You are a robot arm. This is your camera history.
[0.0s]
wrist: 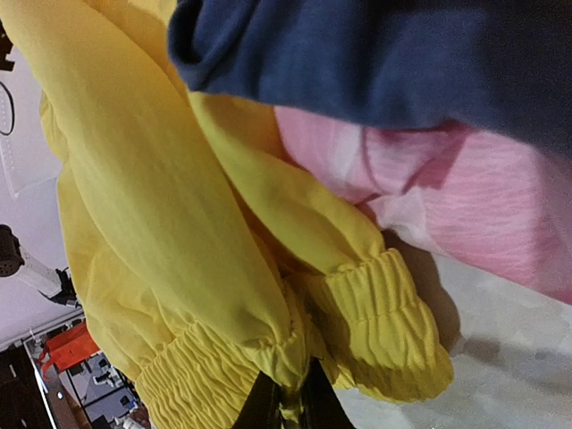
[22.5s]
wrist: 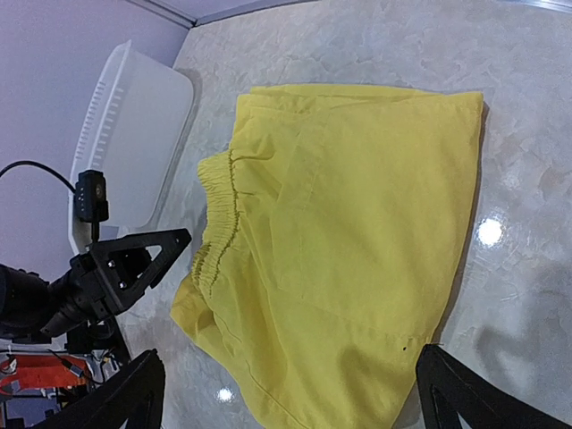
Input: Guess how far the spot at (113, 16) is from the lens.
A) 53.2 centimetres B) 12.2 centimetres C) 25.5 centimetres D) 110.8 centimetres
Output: A
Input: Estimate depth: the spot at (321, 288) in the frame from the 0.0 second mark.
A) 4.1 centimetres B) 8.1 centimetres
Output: B
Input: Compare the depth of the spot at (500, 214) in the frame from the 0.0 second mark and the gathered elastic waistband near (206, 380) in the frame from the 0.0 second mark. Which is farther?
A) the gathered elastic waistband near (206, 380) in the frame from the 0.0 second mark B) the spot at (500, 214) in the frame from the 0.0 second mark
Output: A
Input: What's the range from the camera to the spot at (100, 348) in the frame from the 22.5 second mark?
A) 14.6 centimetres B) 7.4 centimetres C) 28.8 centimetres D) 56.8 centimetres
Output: D
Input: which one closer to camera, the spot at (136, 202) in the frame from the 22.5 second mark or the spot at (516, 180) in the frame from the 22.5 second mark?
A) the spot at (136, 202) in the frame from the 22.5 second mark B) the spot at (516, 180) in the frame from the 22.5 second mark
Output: B
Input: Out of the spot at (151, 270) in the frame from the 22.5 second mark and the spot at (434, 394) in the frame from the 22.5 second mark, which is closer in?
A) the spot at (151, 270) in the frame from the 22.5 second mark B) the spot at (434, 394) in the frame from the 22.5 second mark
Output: B
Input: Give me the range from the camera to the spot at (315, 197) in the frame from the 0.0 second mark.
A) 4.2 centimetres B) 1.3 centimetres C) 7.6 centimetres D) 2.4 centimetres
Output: C
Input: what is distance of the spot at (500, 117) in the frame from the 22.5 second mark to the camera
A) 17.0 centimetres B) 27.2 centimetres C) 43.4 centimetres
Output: A
